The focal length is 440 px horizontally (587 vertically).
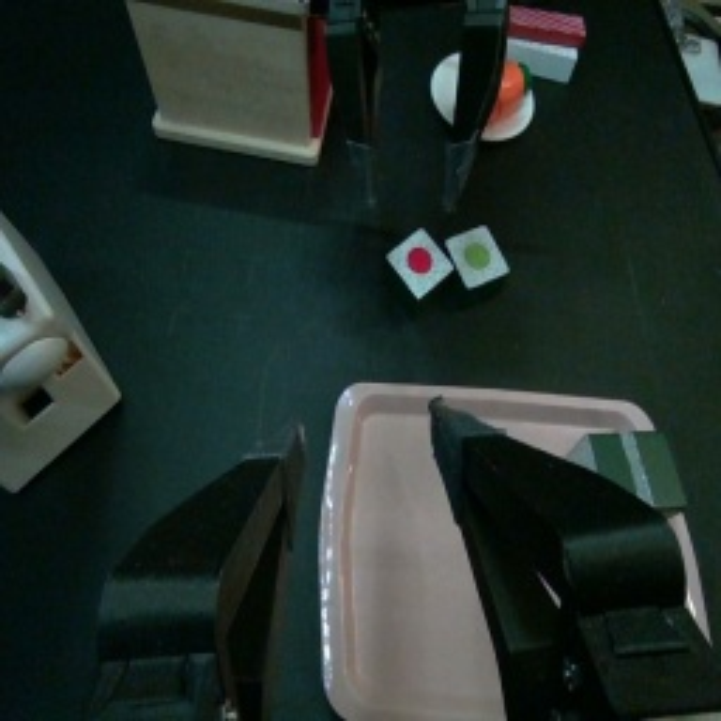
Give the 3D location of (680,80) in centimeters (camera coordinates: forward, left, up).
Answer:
(45.2, -32.9, 22.0)

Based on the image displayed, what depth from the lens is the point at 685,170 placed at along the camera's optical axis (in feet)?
1.32

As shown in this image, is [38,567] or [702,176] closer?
[38,567]

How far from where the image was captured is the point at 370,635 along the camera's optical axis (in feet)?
0.85

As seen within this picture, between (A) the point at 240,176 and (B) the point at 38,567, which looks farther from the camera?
(A) the point at 240,176

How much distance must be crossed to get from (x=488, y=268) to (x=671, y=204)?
0.629ft

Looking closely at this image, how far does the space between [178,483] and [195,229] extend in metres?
0.16

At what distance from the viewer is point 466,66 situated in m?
0.19

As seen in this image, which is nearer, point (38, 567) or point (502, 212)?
point (38, 567)

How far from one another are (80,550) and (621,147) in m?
0.50

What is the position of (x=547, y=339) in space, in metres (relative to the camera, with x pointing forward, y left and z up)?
(0.334, -0.141, 0.014)

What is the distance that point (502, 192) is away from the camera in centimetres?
38.4

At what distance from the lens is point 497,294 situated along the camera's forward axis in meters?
0.35

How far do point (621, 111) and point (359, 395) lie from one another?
13.82 inches

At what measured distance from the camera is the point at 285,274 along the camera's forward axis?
34.8cm

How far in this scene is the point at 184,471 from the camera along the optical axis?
0.29m

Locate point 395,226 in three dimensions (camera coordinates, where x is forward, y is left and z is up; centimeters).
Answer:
(36.5, -2.8, 8.5)

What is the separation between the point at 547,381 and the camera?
32.0cm

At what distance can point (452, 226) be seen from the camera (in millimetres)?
367

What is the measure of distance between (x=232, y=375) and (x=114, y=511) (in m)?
0.10

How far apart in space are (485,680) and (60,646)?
244mm
